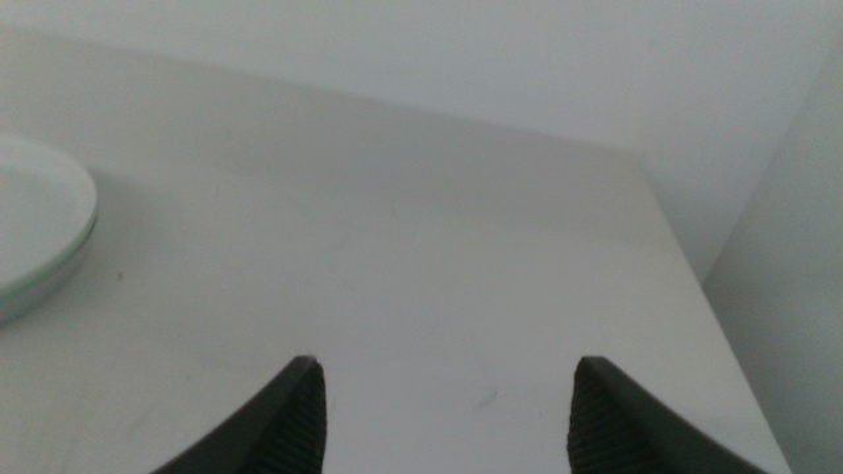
[request] State the distance between the gripper fingertips and the white bowl at (33, 198). I need it in inches. A rough figure will do. Tell me briefly.
[reply] My estimate: 14 inches.
